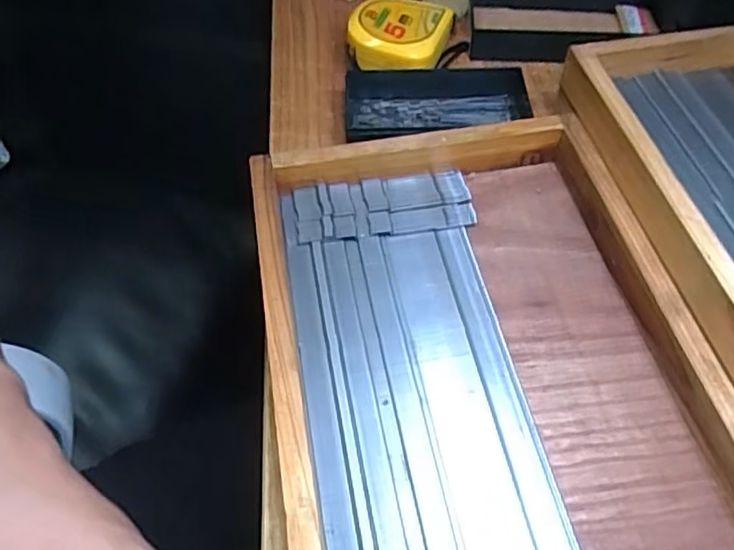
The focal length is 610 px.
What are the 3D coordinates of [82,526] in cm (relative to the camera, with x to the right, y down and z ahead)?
(-10.2, 9.1, 22.6)

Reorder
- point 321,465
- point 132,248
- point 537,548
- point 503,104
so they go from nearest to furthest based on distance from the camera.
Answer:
point 537,548
point 321,465
point 503,104
point 132,248

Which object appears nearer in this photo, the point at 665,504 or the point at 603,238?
the point at 665,504

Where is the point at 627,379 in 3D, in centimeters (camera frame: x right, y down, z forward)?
(13.0, 5.2, 29.3)

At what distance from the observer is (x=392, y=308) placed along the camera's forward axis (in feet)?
1.060

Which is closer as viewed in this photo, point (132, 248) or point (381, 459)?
point (381, 459)

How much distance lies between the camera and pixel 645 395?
0.944 feet

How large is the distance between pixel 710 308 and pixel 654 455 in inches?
2.82

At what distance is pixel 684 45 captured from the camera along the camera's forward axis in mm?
363

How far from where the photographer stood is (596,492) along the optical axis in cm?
26.3

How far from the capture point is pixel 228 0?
77.0cm

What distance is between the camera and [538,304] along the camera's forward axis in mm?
321

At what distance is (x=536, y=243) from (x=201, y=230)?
0.551 metres

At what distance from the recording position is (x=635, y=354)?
30.1 cm

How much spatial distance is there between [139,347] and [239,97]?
0.377m

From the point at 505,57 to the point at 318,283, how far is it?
243 mm

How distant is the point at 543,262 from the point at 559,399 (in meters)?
0.083

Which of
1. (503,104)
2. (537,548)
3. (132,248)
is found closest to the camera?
(537,548)

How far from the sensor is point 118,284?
32.00 inches

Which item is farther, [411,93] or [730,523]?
[411,93]

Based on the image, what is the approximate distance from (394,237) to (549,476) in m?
0.154

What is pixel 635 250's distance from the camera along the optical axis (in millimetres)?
302

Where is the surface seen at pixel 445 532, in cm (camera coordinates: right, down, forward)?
(3.4, 11.0, 25.8)
